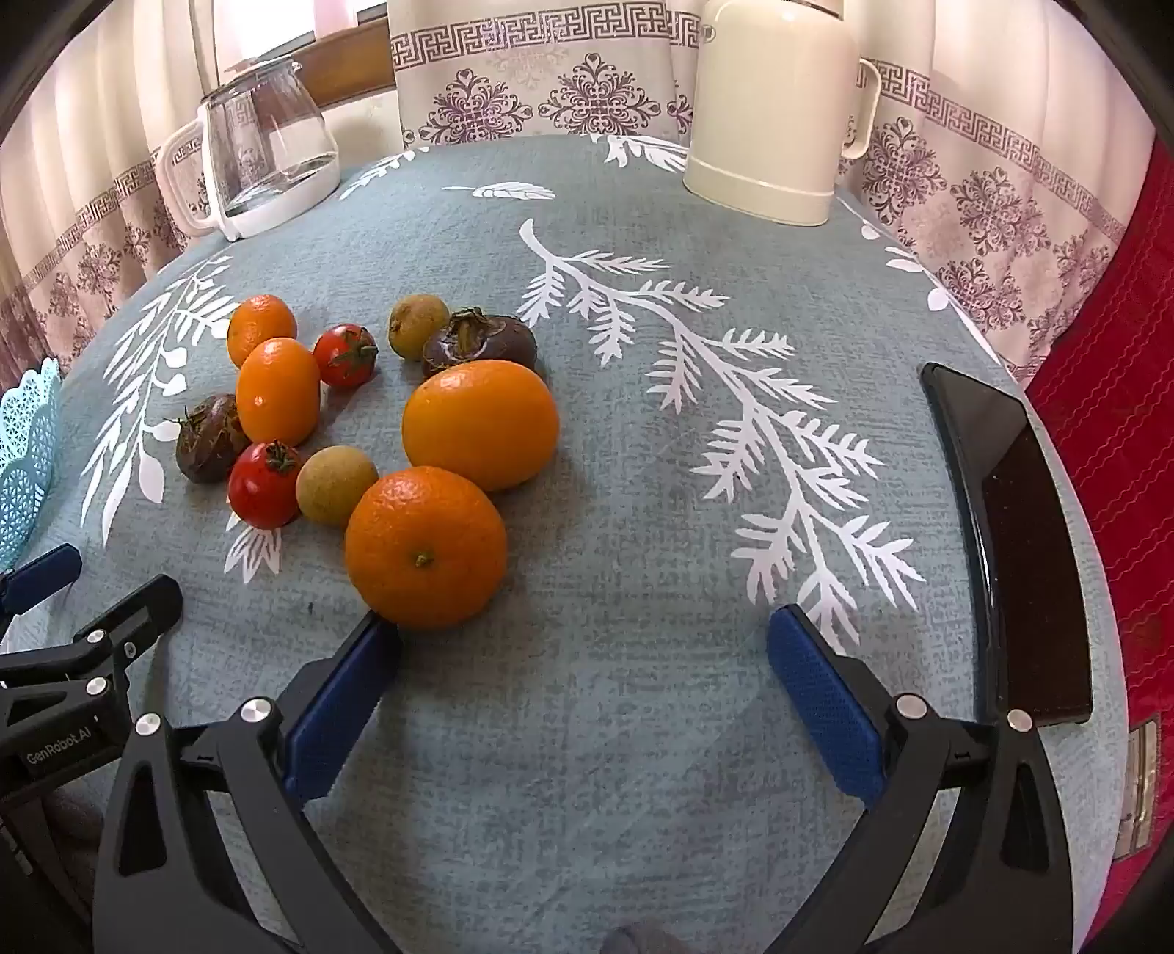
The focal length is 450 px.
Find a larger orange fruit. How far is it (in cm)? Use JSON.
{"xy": [481, 423], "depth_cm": 11.2}
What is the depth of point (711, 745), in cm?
9.0
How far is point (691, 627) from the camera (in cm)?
10.8
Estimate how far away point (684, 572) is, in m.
0.117
